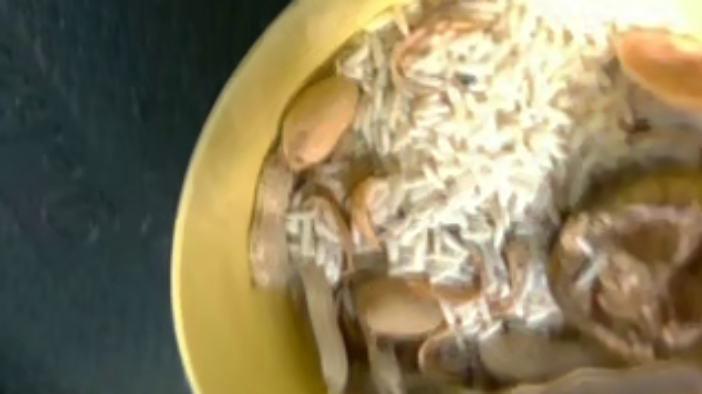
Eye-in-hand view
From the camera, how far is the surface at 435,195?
It's 0.143 m away.
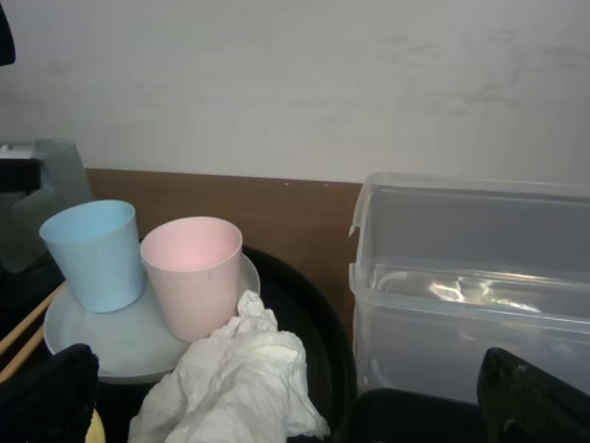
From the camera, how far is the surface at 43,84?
It's 0.650 m away.
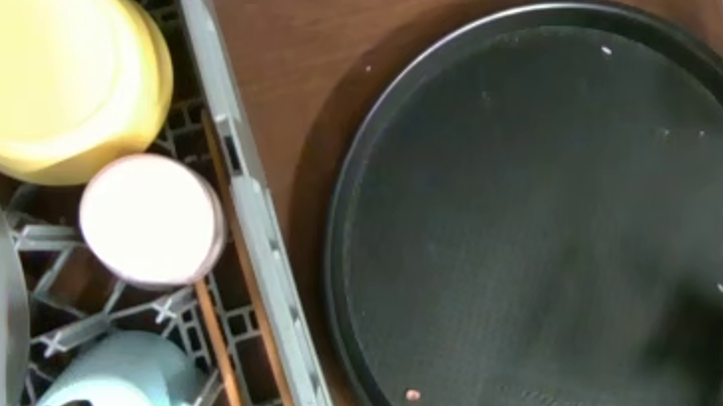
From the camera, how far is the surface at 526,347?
It's 0.443 m away.
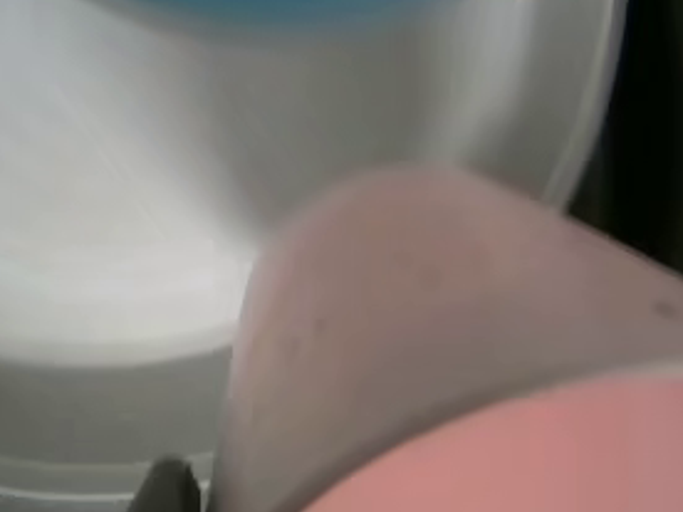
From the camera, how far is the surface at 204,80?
It's 0.159 m away.
